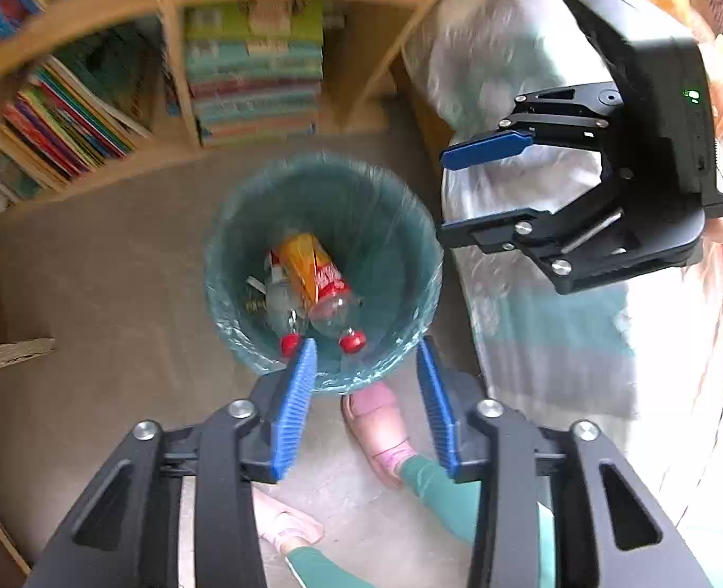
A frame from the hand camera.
| the spot at x=307, y=530 z distance from camera | 50.3 cm |
| camera depth of the trash bin at pixel x=323, y=279 | 39.2 cm |
| depth at the bed at pixel x=535, y=284 | 37.6 cm |
| the spot at x=430, y=284 minus the spot at x=217, y=285 depth | 5.9 cm |
